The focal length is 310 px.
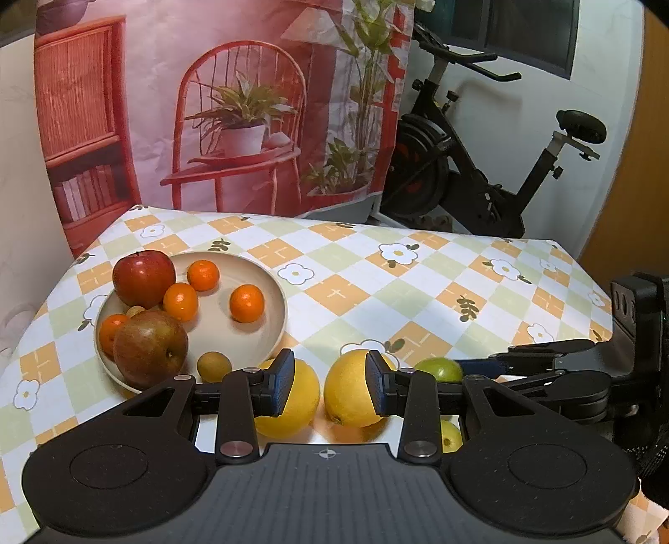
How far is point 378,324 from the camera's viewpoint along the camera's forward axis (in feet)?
1.070

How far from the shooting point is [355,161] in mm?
1153

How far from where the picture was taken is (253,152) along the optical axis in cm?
83.1

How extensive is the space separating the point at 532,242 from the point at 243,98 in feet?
2.556

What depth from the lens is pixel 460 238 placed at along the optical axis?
0.505 m

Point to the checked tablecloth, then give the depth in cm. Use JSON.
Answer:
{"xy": [418, 293], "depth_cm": 37.5}

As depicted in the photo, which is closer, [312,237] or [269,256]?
[269,256]

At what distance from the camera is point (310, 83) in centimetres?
81.7

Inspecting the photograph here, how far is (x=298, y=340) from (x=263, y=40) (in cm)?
78.4

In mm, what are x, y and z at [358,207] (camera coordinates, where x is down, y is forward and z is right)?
(-327, 1329, 133)

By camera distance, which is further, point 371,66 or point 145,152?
point 371,66

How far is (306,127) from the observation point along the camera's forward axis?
0.911 m

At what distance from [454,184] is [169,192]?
1123 millimetres

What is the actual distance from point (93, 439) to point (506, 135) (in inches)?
63.46

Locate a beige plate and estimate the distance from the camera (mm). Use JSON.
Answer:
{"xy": [268, 318], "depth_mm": 306}

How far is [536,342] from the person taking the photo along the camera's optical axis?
1.044ft

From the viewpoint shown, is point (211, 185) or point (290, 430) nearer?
point (290, 430)

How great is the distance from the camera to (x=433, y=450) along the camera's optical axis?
0.059 meters

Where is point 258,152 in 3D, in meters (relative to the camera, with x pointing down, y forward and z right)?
(-0.382, 0.841, -0.204)
